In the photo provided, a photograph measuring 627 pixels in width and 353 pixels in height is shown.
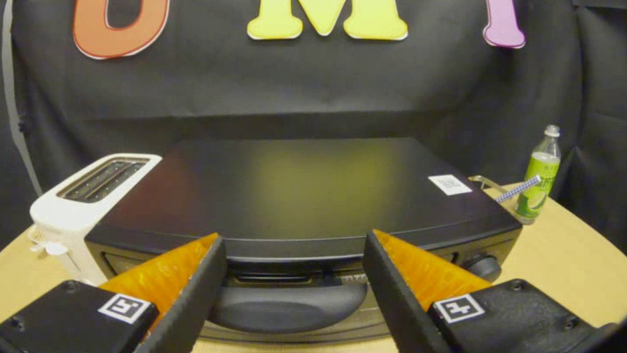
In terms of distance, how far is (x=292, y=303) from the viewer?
5.34 inches

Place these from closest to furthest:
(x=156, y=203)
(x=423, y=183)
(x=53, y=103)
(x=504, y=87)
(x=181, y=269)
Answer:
(x=181, y=269) → (x=156, y=203) → (x=423, y=183) → (x=53, y=103) → (x=504, y=87)

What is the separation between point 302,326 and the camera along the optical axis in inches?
5.13

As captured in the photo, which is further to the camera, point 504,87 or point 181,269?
point 504,87

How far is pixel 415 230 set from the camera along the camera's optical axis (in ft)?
0.59

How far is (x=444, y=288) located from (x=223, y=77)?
0.54 m

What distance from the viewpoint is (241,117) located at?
0.53 m

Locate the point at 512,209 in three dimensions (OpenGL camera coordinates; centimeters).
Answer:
(38.6, -9.0, -45.8)

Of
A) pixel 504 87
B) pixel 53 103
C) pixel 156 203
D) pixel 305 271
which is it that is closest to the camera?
pixel 305 271

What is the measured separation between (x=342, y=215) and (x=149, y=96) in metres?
0.50

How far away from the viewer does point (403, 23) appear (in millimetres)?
502

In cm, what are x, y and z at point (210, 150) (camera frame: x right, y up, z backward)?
(-11.5, 3.1, -30.5)

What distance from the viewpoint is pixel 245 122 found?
52.9cm

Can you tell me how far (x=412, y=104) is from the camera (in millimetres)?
558

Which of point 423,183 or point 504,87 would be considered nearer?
point 423,183

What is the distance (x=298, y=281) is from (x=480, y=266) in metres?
0.13

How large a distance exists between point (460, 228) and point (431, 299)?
0.11 meters

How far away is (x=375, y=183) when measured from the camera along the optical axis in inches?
9.47

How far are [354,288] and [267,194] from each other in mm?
111

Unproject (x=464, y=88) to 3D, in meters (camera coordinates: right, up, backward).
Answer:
(0.351, 0.216, -0.563)

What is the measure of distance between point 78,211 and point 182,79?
379mm

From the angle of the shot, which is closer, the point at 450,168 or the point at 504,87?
the point at 450,168

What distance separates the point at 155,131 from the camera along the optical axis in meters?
0.52
